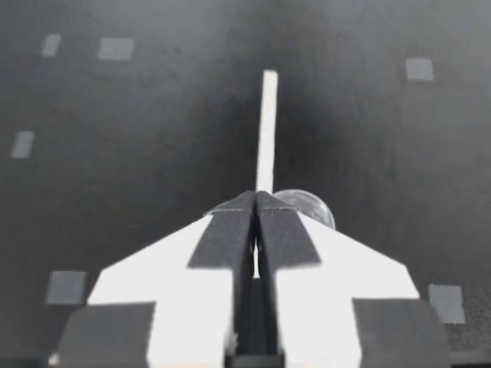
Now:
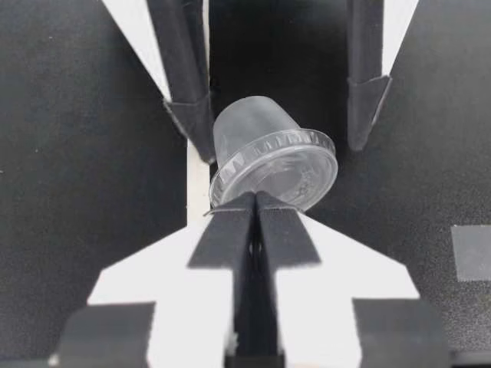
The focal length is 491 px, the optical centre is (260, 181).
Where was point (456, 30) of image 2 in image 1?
[436, 156]
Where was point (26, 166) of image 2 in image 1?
[151, 224]
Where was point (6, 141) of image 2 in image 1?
[139, 207]
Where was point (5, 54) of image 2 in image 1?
[141, 151]
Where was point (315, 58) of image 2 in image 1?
[342, 168]
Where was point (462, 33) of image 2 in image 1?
[440, 158]
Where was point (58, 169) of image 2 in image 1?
[172, 228]
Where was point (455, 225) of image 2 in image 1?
[431, 284]
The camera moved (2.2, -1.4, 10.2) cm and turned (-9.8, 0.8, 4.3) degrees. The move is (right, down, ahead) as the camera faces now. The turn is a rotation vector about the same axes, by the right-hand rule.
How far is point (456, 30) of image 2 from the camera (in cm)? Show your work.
Match in image 1: (436, 156)
Lens distortion: small
Without the rotation = (436, 156) rotated by (9.8, -0.8, -4.3) degrees = (427, 57)
Shift in x = 427 - 456 = -29 px
Pixels from centre = 427 - 260 = 167 px
Depth = (focal length × move right - pixels from centre × move ahead) / shift = (491 × 2.2 - 167 × 10.2) / (-29) = (1080.2 - 1703.4) / (-29) = -623.2 / (-29) = 21.5 cm
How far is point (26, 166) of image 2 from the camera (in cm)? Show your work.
Match in image 1: (151, 224)
Lens distortion: small
Without the rotation = (151, 224) rotated by (9.8, -0.8, -4.3) degrees = (144, 148)
Shift in x = 144 - 26 = 118 px
Pixels from centre = 144 - 260 = -116 px
Depth = (focal length × move right - pixels from centre × move ahead) / shift = (491 × 2.2 - (-116) × 10.2) / 118 = (1080.2 - (-1183.2)) / 118 = 2263.4 / 118 = 19.2 cm
